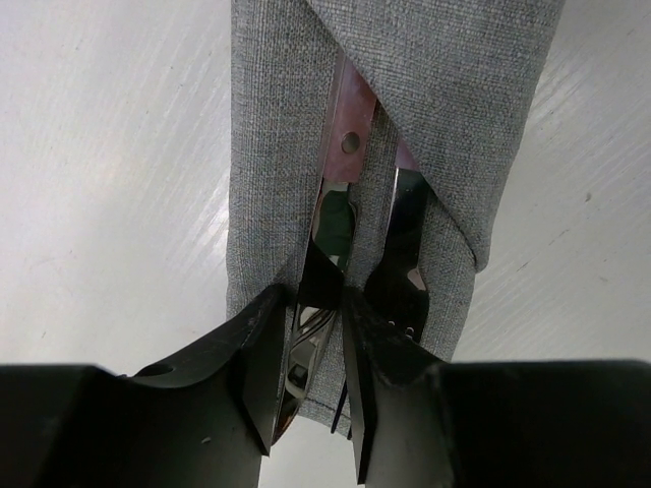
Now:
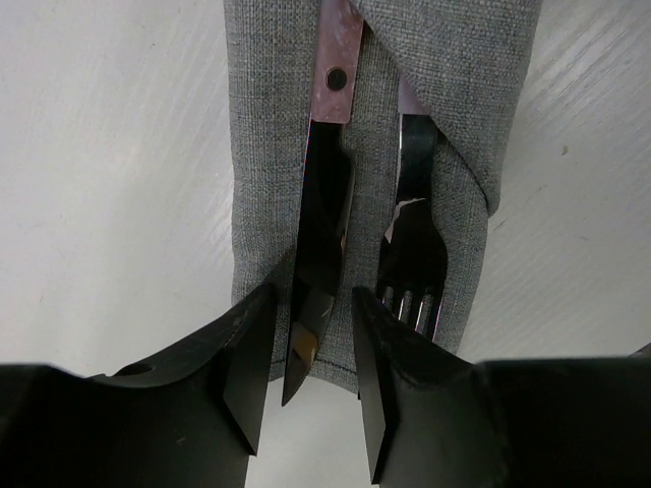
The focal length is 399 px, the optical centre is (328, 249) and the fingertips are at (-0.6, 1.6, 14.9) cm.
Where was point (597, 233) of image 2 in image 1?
[617, 274]
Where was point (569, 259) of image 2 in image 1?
[588, 299]
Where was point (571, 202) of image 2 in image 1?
[592, 246]
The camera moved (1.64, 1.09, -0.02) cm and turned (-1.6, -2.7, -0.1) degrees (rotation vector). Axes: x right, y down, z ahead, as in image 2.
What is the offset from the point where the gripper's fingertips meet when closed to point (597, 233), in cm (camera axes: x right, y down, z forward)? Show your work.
Match in image 1: (617, 274)
Lens distortion: small
Corrected for the turn = (617, 274) rotated by (1.6, 2.7, 0.1) degrees = (646, 264)
Shift in x = 646 - 597 = 49 px
Pixels from centre = 646 - 328 = 318 px
Depth = (focal length · move right - pixels from centre · move ahead) / shift = (399 · 1.64 - 318 · (-0.02)) / 49 = (654.36 - (-6.36)) / 49 = 660.72 / 49 = 13.5 cm
Right of the camera = (x - centre x) · depth / focal length = (597 - 328) · 13.5 / 399 = 9.1 cm
Down from the camera = (y - centre y) · depth / focal length = (233 - 249) · 13.5 / 399 = -0.5 cm
Offset = (right, down, depth) - fingertips = (9.1, -0.5, 13.5) - (-0.6, 1.6, 14.9) = (9.7, -2.1, -1.4) cm
Between the fingers? no
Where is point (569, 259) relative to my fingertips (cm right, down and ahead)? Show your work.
Match in image 1: (588, 299)
Lens distortion: small
Corrected for the turn = (588, 299) rotated by (1.6, 2.7, 0.1) degrees = (615, 290)
Shift in x = 615 - 569 = 46 px
Pixels from centre = 615 - 328 = 287 px
Depth = (focal length · move right - pixels from centre · move ahead) / shift = (399 · 1.64 - 287 · (-0.02)) / 46 = (654.36 - (-5.74)) / 46 = 660.1 / 46 = 14.3 cm
Right of the camera = (x - centre x) · depth / focal length = (569 - 328) · 14.3 / 399 = 8.6 cm
Down from the camera = (y - centre y) · depth / focal length = (259 - 249) · 14.3 / 399 = 0.4 cm
Offset = (right, down, depth) - fingertips = (8.6, 0.4, 14.3) - (-0.6, 1.6, 14.9) = (9.2, -1.2, -0.6) cm
Between the fingers? no
